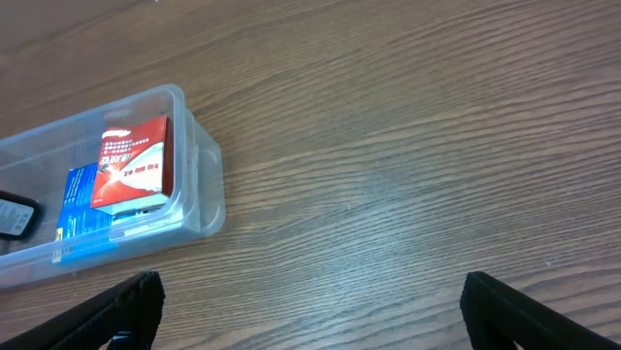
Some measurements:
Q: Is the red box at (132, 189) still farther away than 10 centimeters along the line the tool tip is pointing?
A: Yep.
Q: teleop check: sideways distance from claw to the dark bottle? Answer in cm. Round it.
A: 35 centimeters left.
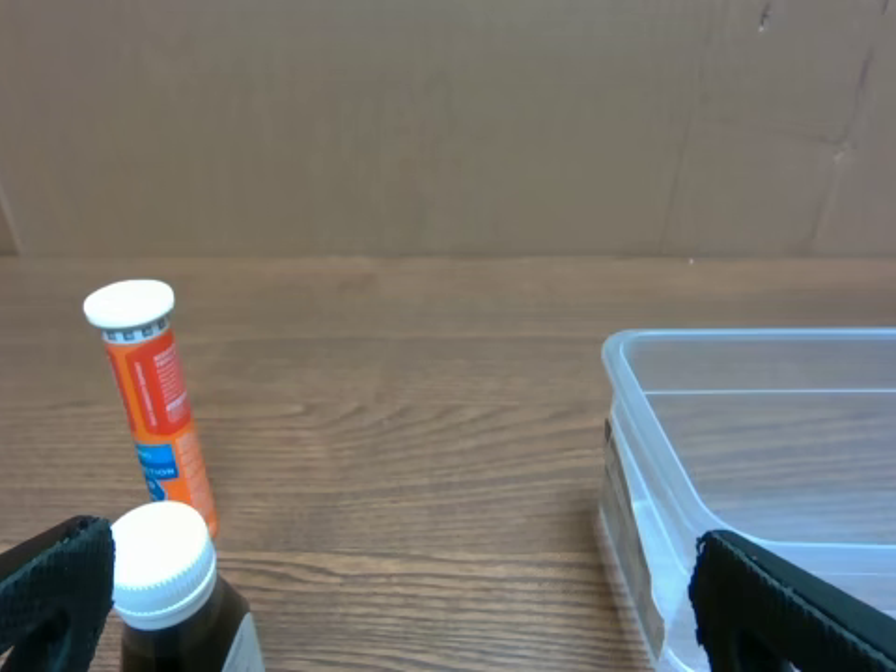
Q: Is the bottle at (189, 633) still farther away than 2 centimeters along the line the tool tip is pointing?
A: Yep.
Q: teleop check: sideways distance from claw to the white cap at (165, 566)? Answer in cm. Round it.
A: 6 centimeters left.
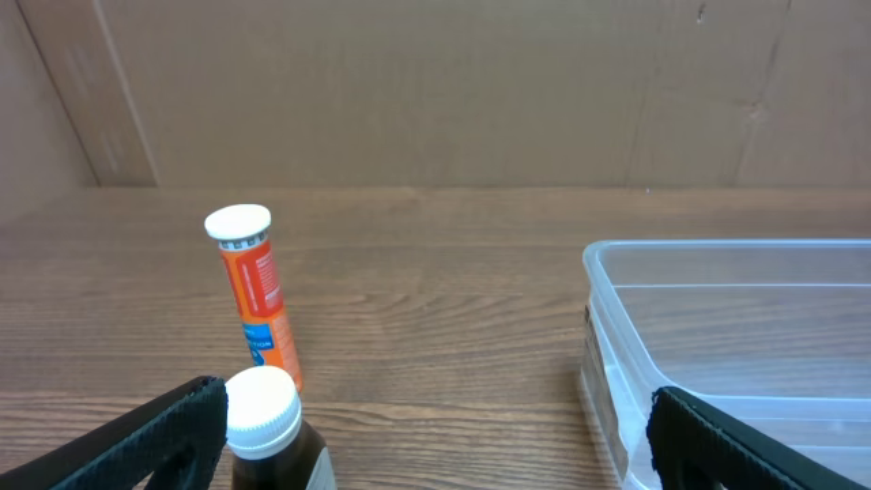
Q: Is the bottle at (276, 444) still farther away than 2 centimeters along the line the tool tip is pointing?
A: Yep.
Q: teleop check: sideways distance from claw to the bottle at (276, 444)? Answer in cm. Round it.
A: 6 centimeters left.
